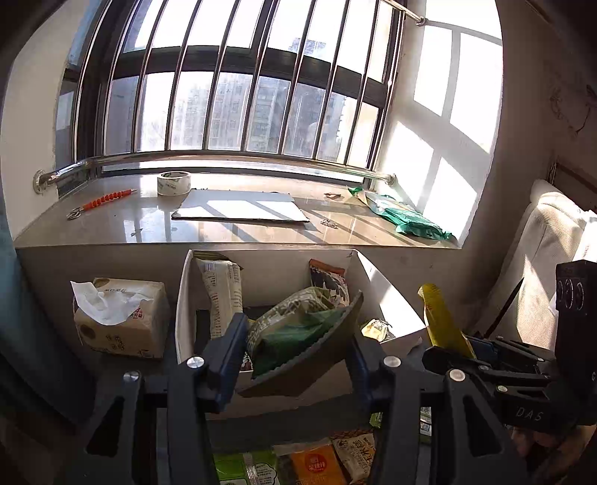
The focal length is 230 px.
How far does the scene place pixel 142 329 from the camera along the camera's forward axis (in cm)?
22.8

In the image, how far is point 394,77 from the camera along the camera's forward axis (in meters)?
0.678

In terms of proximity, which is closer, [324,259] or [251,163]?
[324,259]

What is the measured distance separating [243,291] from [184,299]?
13.1 centimetres

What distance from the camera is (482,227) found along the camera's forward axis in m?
0.557

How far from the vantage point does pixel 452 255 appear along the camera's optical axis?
572 mm

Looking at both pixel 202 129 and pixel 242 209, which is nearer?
pixel 242 209

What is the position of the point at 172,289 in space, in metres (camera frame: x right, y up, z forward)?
(-0.205, -0.051, 0.345)

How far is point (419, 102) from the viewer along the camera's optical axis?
641mm

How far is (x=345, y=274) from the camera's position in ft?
1.402

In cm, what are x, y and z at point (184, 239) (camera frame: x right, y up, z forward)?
(-17.4, 3.1, 33.5)

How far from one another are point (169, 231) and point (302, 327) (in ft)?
1.102

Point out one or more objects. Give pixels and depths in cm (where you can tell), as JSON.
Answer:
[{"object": "white box", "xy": [185, 299]}, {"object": "green packet", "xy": [295, 332], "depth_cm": 9.7}]

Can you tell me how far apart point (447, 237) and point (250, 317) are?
2.101ft

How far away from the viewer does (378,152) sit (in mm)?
867

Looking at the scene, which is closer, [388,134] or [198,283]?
[198,283]

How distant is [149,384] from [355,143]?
947 millimetres

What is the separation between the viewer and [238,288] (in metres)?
0.304
